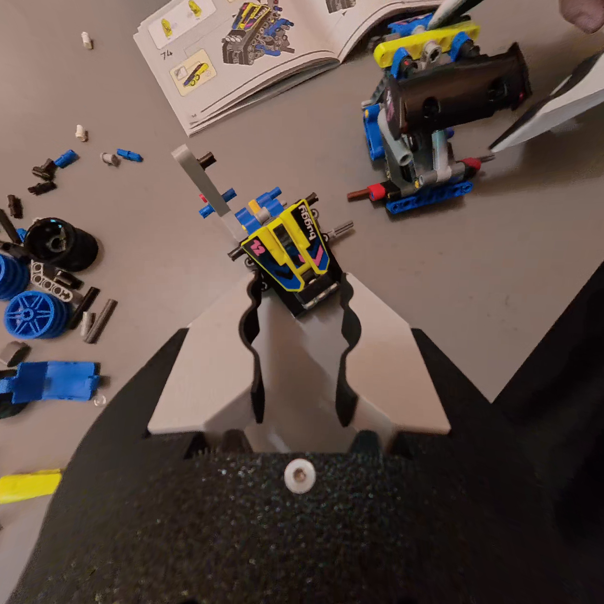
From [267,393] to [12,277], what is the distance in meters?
0.19

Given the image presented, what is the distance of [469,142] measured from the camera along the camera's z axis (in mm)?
196

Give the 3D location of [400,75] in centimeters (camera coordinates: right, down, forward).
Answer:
(5.3, -12.2, 13.6)

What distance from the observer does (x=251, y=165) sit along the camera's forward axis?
192 mm

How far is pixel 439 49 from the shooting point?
133 millimetres

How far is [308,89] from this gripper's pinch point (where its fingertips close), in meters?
0.16

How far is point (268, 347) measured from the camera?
17.3 cm

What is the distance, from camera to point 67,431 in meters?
0.16

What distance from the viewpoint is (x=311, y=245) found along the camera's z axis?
134 millimetres

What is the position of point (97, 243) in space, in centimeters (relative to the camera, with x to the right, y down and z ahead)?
(-14.7, -4.2, 18.2)

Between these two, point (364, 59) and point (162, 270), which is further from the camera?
point (364, 59)

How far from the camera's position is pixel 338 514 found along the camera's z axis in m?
0.04

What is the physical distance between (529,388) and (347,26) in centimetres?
29.7

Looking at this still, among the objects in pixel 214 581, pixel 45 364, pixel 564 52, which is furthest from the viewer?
pixel 564 52

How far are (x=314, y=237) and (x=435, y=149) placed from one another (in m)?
0.09

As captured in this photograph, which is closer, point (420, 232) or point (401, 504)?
point (401, 504)

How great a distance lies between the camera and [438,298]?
0.18 metres

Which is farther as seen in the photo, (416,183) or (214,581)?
(416,183)

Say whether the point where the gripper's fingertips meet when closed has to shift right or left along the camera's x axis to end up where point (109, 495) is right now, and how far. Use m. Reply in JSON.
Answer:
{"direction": "left", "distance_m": 0.038}

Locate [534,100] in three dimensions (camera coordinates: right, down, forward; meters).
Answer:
(0.184, -0.160, 0.201)

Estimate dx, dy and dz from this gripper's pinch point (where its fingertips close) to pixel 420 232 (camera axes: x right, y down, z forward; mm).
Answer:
(87, -36, 33)

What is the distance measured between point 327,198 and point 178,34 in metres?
0.18

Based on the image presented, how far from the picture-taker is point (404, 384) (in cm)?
7.3

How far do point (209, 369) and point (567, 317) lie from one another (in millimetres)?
239

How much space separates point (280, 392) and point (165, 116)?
0.742 ft

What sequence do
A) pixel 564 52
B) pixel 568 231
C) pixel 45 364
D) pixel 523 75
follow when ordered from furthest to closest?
1. pixel 564 52
2. pixel 568 231
3. pixel 45 364
4. pixel 523 75

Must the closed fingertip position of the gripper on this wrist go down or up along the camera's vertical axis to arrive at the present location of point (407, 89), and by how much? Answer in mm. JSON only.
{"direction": "up", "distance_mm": 92}
